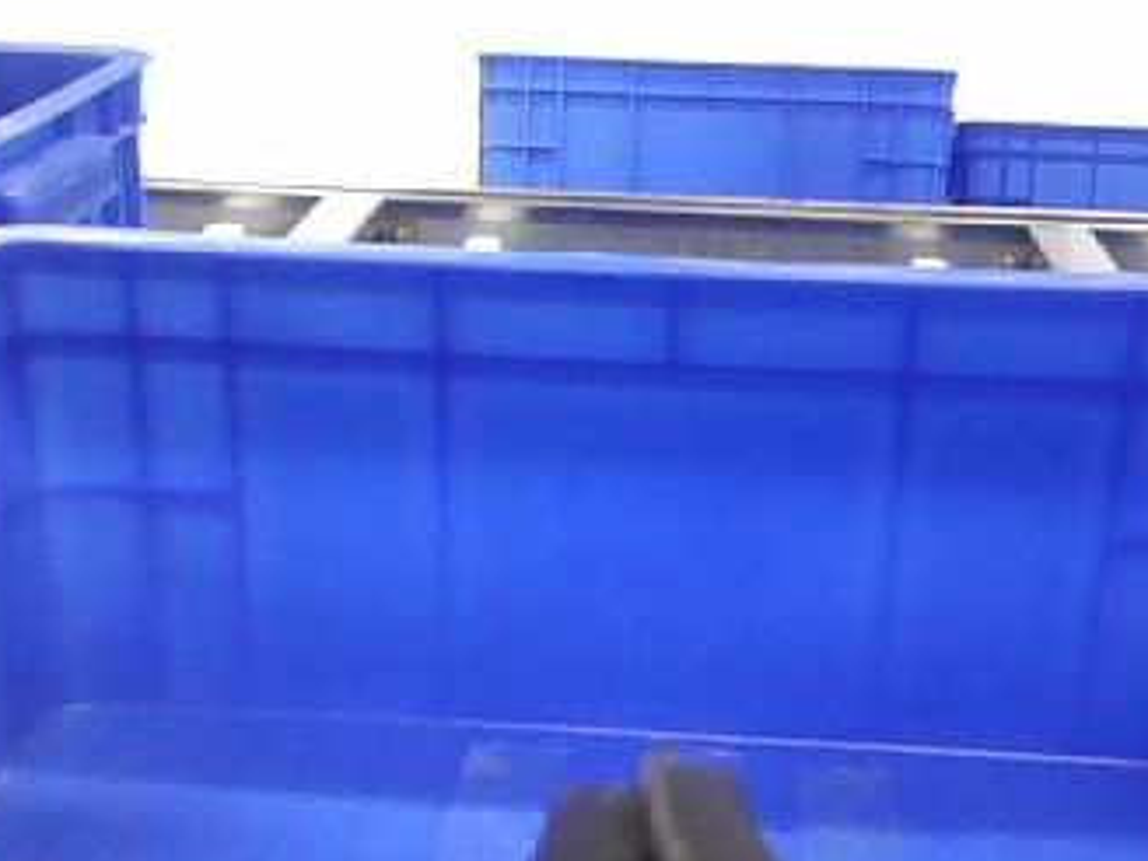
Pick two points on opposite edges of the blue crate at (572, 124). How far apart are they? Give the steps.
Real span ≈ 41.5 cm
Edge pixels: (485, 120), (950, 138)
Span in pixels = √((950 - 485)² + (138 - 120)²) = 465 px
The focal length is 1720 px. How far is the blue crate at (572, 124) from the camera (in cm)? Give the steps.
Distance from the camera = focal length × real span / span in pixels = 1720 × 41.5 / 465 = 153.5 cm
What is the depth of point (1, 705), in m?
0.53
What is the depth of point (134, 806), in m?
0.52
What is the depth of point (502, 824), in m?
0.51
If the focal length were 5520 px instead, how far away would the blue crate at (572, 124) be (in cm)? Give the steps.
Distance from the camera = focal length × real span / span in pixels = 5520 × 41.5 / 465 = 492.6 cm
